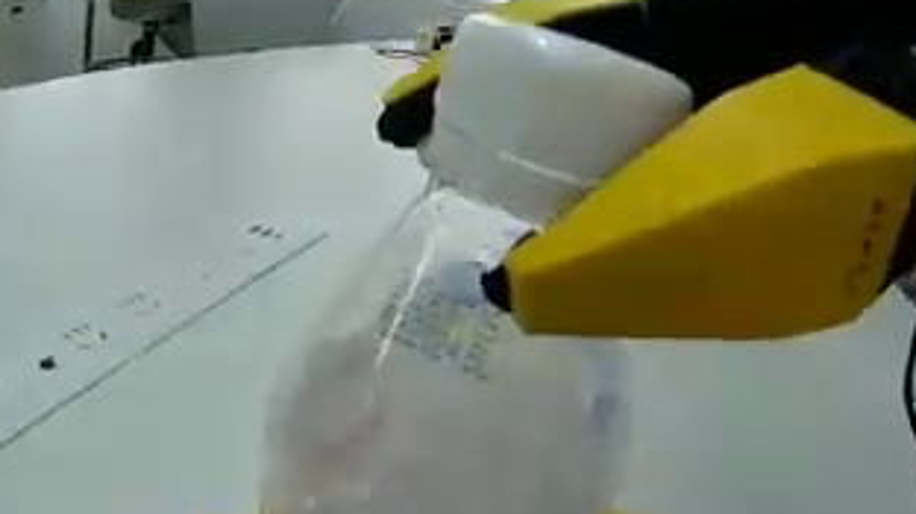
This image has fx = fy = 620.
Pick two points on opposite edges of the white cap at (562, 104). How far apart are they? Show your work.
Real span ≈ 2.1 cm
Endpoints: (524, 219), (584, 41)
Span in the image = sqrt((584 - 524)^2 + (219 - 41)^2) = 188 px
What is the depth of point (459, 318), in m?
0.08
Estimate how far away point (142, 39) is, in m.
2.73
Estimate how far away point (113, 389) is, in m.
0.25
